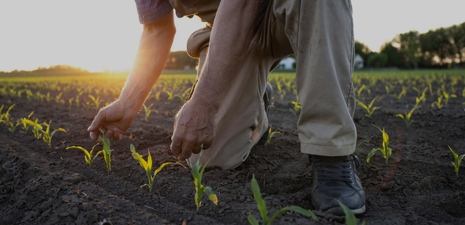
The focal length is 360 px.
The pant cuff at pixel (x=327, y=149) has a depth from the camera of 1.21 m.
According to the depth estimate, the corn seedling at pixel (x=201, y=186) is 1.14 m from the camera.
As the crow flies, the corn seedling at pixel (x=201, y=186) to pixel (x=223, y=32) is 0.55 m.
